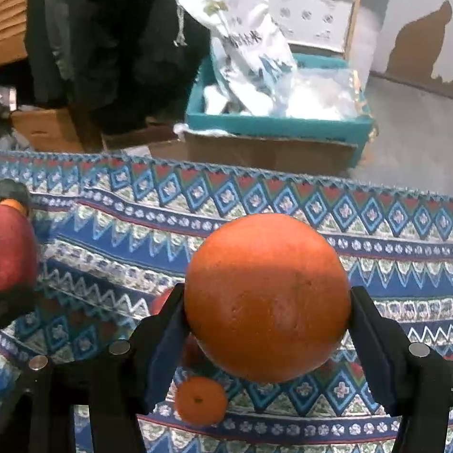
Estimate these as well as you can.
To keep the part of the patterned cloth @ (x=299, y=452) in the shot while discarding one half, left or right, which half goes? left
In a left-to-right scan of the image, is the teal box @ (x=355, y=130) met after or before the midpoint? after
